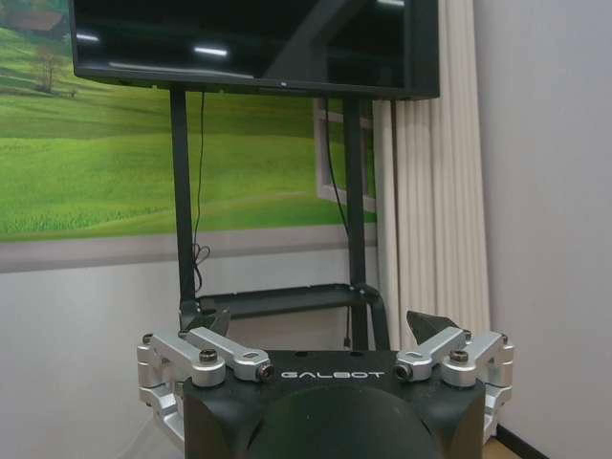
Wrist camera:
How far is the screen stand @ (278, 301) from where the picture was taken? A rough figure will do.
102 cm
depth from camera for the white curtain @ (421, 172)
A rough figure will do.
120 cm
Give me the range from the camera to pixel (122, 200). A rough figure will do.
110 cm
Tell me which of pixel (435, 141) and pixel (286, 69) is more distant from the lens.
pixel (435, 141)
